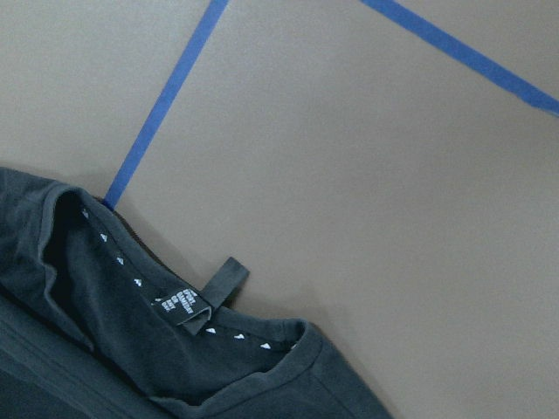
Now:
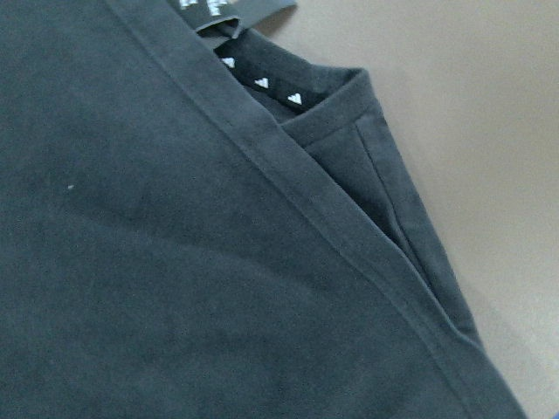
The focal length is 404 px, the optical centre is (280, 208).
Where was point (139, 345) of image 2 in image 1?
out of view
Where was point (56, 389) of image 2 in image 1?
out of view
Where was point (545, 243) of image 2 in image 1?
out of view
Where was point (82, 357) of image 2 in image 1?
out of view
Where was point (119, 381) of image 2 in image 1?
out of view
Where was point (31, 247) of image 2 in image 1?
out of view
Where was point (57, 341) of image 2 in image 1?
out of view
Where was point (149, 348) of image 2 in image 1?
out of view
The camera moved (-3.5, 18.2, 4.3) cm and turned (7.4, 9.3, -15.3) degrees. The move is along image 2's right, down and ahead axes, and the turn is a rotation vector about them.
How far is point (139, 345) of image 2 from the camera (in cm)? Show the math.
Same point in image 1: out of view, so can't triangulate
Depth ≈ 19.5 cm
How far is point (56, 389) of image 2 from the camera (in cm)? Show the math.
Same point in image 1: out of view, so can't triangulate
Depth ≈ 19.1 cm
